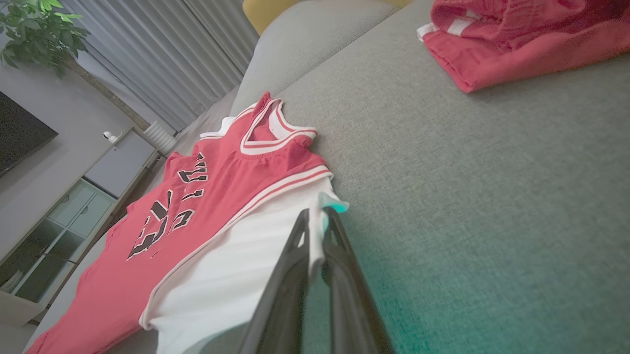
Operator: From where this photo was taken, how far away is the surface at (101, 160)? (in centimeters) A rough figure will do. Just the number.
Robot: 215
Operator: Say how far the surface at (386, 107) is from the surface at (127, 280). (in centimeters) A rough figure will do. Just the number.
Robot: 31
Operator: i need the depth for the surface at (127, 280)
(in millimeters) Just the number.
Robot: 249
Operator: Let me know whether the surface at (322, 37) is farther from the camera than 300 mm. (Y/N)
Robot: Y
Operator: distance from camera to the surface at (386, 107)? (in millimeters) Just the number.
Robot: 203
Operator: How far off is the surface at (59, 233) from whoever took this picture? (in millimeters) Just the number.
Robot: 1658
